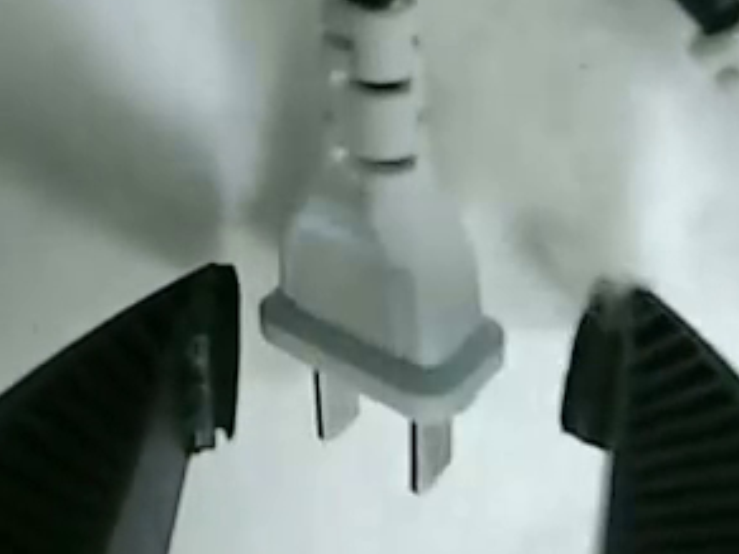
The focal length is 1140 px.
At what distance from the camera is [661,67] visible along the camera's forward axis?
109 millimetres

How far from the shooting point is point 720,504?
96 mm

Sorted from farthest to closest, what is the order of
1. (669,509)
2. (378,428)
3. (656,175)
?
(378,428), (656,175), (669,509)

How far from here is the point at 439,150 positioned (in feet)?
0.376

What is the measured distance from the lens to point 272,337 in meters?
0.116

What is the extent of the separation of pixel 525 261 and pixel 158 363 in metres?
0.040

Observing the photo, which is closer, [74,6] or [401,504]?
[74,6]

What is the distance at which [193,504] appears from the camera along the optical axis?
5.72 inches

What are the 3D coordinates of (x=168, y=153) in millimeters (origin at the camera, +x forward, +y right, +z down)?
(114, -20, -12)

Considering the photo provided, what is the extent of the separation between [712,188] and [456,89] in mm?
29

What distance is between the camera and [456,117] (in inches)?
4.42

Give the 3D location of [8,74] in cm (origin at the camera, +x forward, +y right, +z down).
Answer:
(10.8, -3.5, -2.0)

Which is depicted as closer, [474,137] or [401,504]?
[474,137]

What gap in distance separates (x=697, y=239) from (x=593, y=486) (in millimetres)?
38

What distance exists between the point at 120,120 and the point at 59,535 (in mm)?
40

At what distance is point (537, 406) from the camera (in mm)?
136

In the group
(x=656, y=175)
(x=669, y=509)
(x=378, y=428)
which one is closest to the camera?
(x=669, y=509)

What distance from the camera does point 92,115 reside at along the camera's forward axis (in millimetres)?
111

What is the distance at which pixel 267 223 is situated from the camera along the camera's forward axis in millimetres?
120

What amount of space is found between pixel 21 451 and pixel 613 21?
0.218 feet

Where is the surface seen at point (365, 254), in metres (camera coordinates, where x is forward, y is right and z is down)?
(0.104, 0.000, -0.002)
